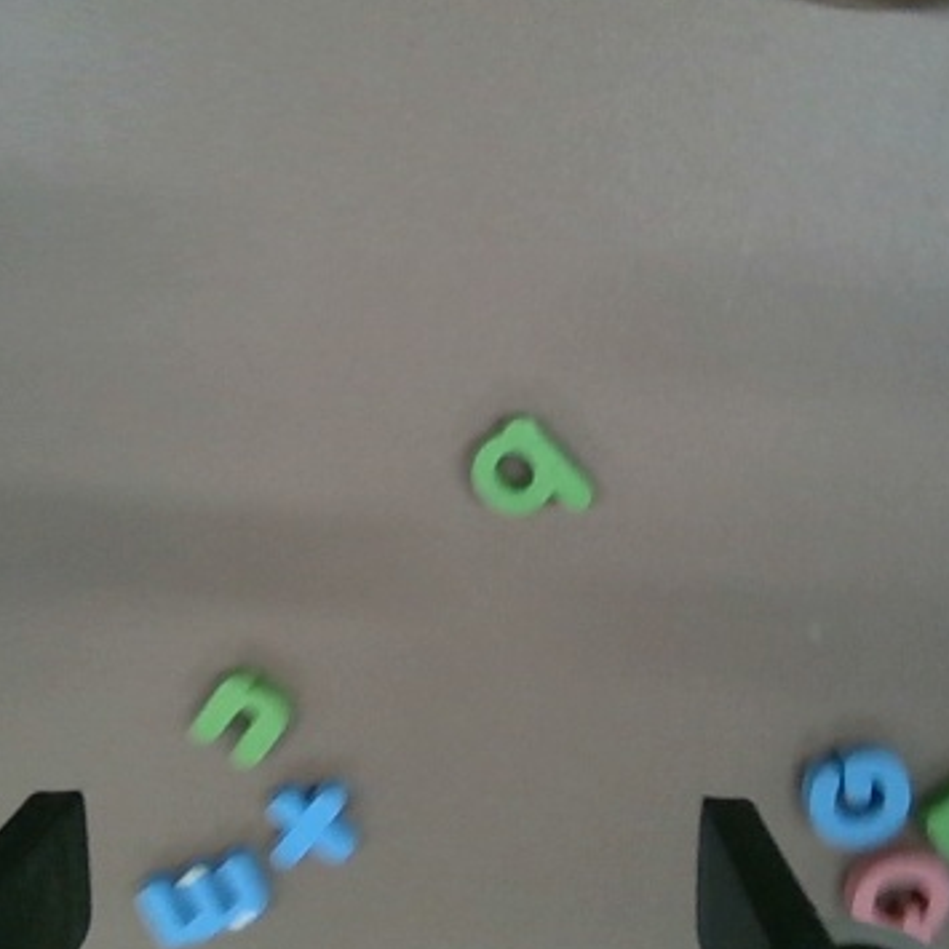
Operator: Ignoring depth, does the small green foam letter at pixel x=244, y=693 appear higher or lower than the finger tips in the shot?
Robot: higher
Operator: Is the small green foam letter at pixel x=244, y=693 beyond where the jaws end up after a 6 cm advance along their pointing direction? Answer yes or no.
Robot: yes
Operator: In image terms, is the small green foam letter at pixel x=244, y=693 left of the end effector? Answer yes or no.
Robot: yes
